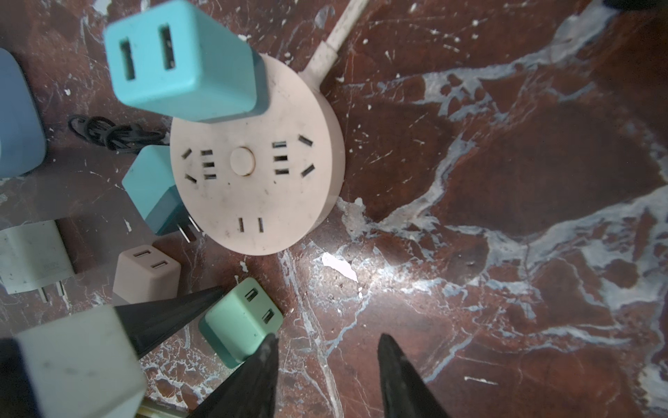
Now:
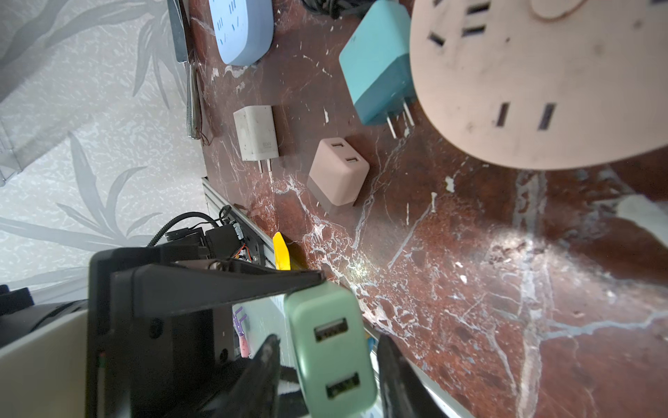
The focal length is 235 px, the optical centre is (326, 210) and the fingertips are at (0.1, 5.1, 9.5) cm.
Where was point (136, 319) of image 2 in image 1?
out of view
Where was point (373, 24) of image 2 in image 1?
[145, 162]
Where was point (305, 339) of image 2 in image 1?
out of view
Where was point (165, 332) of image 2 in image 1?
out of view
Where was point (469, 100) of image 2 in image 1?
[221, 217]
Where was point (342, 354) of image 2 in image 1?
out of view
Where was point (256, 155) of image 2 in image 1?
[32, 283]
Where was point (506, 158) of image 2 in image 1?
[252, 251]
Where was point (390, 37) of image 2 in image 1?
[162, 172]
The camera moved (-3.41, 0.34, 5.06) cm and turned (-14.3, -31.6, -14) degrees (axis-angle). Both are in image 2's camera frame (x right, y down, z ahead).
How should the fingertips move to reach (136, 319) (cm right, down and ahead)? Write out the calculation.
Same point in image 1: out of view, so can't triangulate
Estimated depth ≈ 10.0 cm
Right of the camera ≈ -8.1 cm
Down from the camera ≈ 4.3 cm
Offset = (right, down, depth) - fingertips = (-8.1, 4.3, 10.0) - (0.1, 5.1, 9.5) = (-8.2, -0.8, 0.5) cm
If I closed now, would that point be between the fingertips? no
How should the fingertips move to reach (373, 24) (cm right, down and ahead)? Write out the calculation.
Same point in image 1: (145, 162)
Lens distortion: small, but non-square pixels can throw off triangulation
Estimated depth ≈ 12.3 cm
Right of the camera ≈ 2.5 cm
Down from the camera ≈ -9.1 cm
Offset = (right, down, depth) - fingertips = (2.5, -9.1, 12.3) - (0.1, 5.1, 9.5) = (2.4, -14.2, 2.8) cm
If I closed now, would that point be between the fingertips? no
